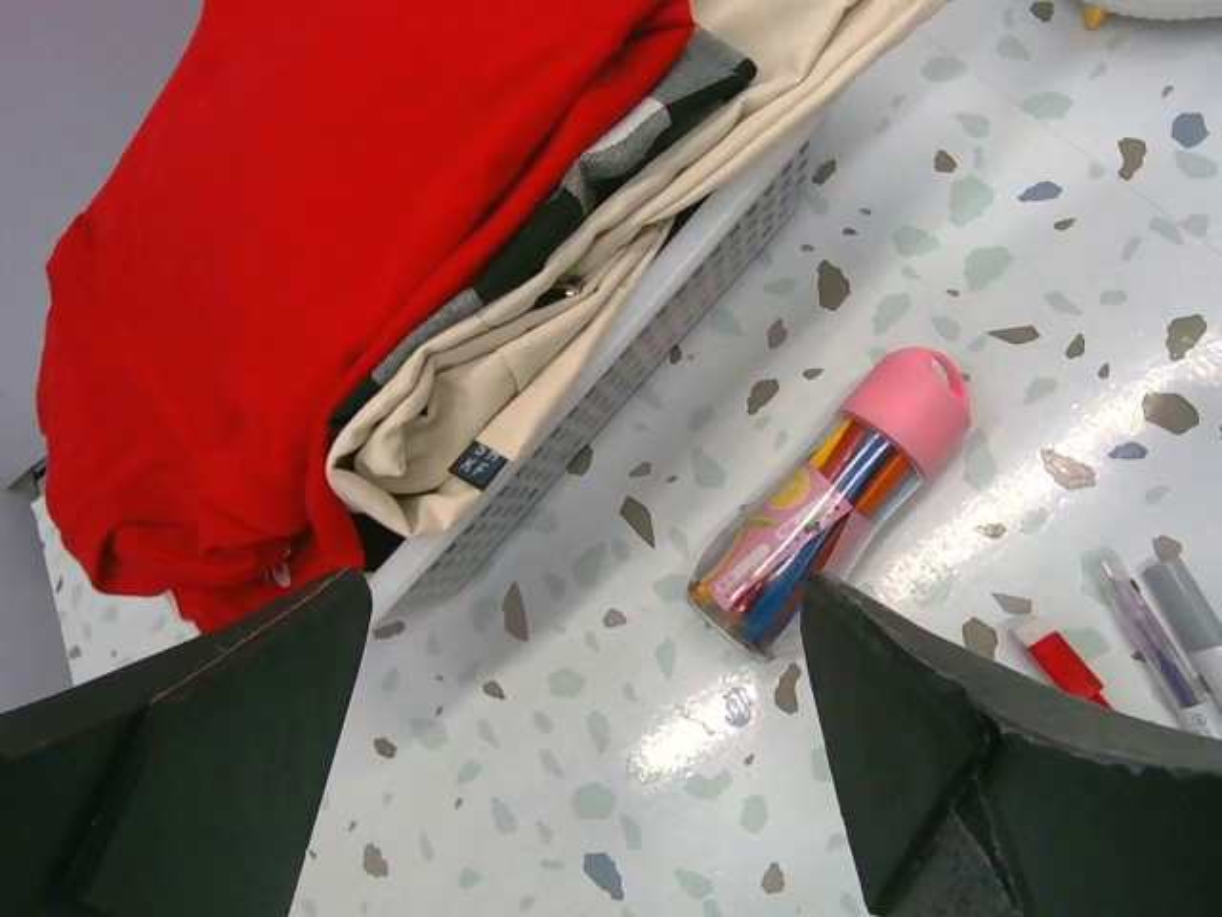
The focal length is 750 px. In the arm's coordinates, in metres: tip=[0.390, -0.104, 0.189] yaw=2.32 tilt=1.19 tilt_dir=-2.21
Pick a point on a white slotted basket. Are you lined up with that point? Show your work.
White slotted basket: at (697, 249)
Where the gripper would land, going straight down: (747, 637)
Offset right in the picture ≈ 0.006 m (as if seen from straight overhead; perspective puts the point's pixel left of the landing spot)
Offset up in the picture ≈ 0.118 m
Picture right, in the arm's axes = (cos(yaw), sin(yaw)) = (cos(2.32), sin(2.32)) = (-0.681, 0.732)
Picture up, in the arm's axes = (-sin(yaw), cos(yaw)) = (-0.732, -0.681)
Move = offset right × picture right + offset up × picture up = 0.006 × (-0.681, 0.732) + 0.118 × (-0.732, -0.681) = (-0.090, -0.076) m
Goal = tip + move = (0.390, -0.104) + (-0.090, -0.076) = (0.300, -0.180) m
Length of the move = √((-0.090)² + (-0.076)²) = 0.118 m
Lined up (within 0.02 m)? 0.118 ≥ 0.02, so no
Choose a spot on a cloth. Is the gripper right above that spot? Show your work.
Cloth: at (302, 195)
Where the gripper would land, going straight down: (747, 637)
Offset right in the picture ≈ -0.113 m
Offset up in the picture ≈ 0.137 m
Picture right, in the arm's axes = (cos(yaw), sin(yaw)) = (cos(2.32), sin(2.32)) = (-0.681, 0.732)
Picture up, in the arm's axes = (-sin(yaw), cos(yaw)) = (-0.732, -0.681)
Move = offset right × picture right + offset up × picture up = -0.113 × (-0.681, 0.732) + 0.137 × (-0.732, -0.681) = (-0.023, -0.176) m
Goal = tip + move = (0.390, -0.104) + (-0.023, -0.176) = (0.367, -0.280) m
Length of the move = √((-0.023)² + (-0.176)²) = 0.177 m
Lined up (within 0.02 m)? 0.177 ≥ 0.02, so no
